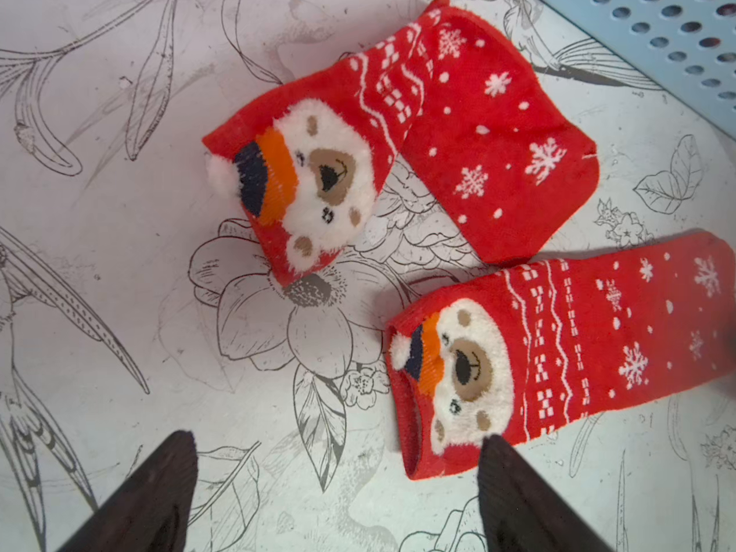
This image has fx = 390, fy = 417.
1. How wide is the snowflake sock located at (538, 346) where the fingers would close on it?
Around 8.2 centimetres.
